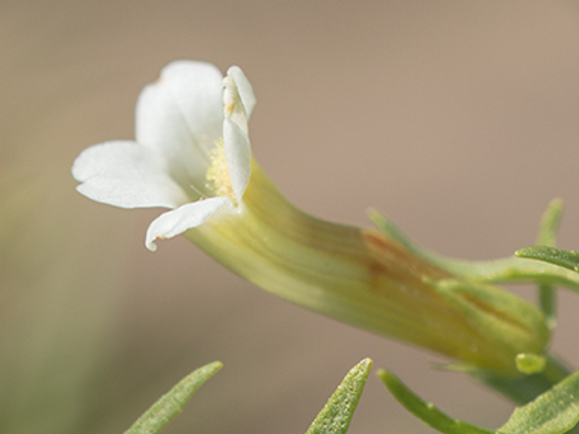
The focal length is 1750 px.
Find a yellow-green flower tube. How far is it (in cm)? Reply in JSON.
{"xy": [287, 235], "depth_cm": 7.3}
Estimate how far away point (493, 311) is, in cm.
7.1
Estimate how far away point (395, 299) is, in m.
0.07
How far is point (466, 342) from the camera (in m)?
0.07
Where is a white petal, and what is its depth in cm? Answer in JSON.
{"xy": [183, 116], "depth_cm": 7.4}
